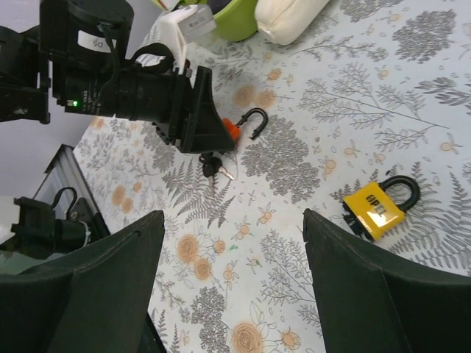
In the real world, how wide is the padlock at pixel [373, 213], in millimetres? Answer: 43mm or so.
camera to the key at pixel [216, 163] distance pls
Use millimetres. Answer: 416mm from the camera.
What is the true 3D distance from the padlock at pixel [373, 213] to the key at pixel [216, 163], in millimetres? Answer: Somewhere around 224mm.
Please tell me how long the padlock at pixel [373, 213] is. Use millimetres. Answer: I make the padlock at pixel [373, 213] about 72mm.
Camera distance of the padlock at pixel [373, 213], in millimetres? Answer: Close to 262mm.
